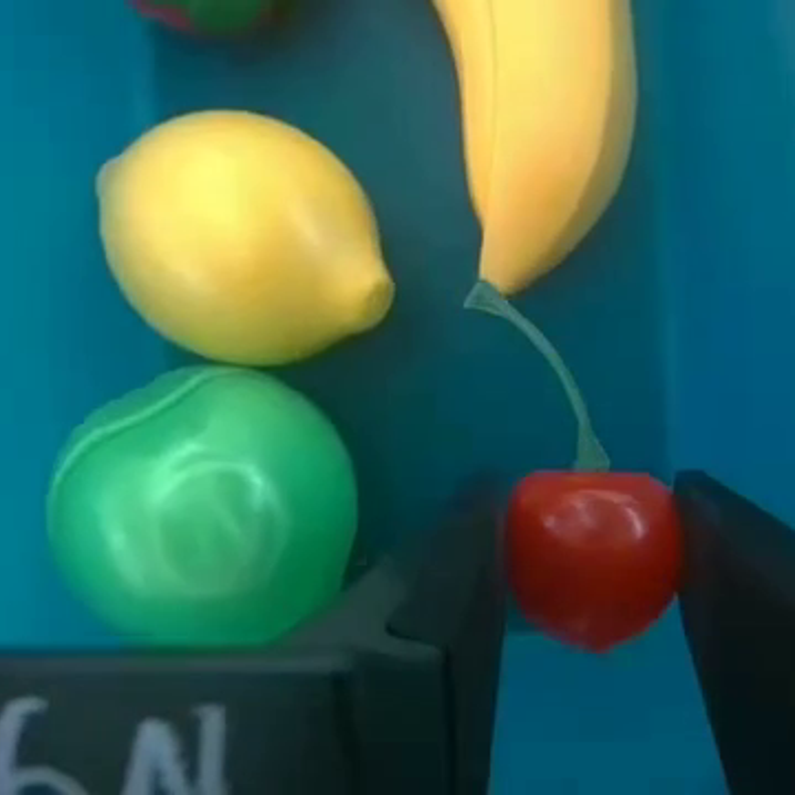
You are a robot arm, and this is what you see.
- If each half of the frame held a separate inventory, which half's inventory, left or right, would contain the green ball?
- Left.
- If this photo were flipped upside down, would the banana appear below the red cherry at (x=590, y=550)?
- Yes.
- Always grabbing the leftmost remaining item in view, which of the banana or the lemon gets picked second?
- The banana.
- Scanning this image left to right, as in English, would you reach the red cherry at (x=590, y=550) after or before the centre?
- After.
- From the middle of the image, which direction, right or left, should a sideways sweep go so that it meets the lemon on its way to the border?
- Left.
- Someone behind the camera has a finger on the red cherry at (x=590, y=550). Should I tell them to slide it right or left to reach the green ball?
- Left.
